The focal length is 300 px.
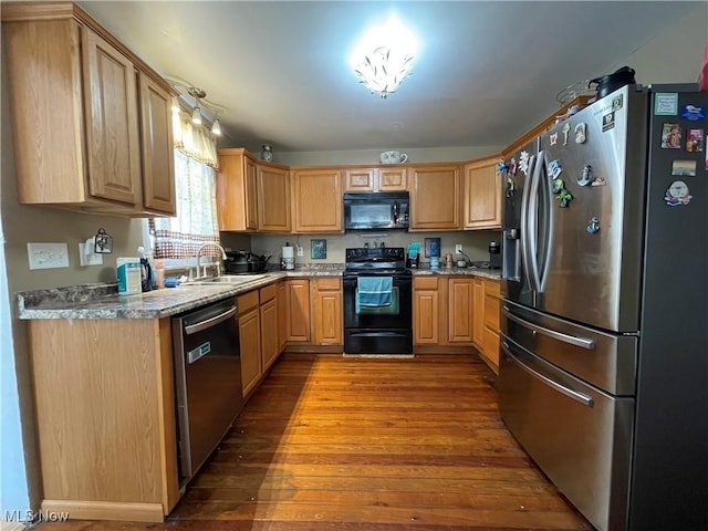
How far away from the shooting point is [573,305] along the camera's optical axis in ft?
4.27

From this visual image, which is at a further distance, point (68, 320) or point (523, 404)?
point (523, 404)

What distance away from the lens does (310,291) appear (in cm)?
340

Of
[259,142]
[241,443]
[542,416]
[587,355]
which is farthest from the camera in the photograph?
[259,142]

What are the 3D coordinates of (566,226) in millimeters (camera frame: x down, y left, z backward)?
(-173, -939, -1338)

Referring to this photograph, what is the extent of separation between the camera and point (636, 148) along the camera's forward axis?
108cm

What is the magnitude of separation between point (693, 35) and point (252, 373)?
3443 mm

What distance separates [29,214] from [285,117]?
2127 mm

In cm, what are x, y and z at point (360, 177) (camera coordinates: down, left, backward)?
(-106, -7, -364)

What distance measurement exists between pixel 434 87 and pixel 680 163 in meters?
1.75

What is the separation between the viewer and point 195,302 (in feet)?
4.83

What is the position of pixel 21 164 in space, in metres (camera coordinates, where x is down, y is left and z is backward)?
(-0.43, 1.40, -1.28)

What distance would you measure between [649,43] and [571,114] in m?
1.21

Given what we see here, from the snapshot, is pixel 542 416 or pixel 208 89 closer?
pixel 542 416

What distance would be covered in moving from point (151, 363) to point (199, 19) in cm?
178

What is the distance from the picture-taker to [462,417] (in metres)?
2.09

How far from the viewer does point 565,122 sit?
1346mm

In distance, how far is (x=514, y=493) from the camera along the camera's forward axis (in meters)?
1.45

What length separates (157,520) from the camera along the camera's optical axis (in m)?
1.31

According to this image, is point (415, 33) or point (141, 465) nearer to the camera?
point (141, 465)

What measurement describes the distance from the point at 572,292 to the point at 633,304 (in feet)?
0.69

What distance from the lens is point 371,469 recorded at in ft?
5.28

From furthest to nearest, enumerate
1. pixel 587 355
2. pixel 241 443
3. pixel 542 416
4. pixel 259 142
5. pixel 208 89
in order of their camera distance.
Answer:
1. pixel 259 142
2. pixel 208 89
3. pixel 241 443
4. pixel 542 416
5. pixel 587 355
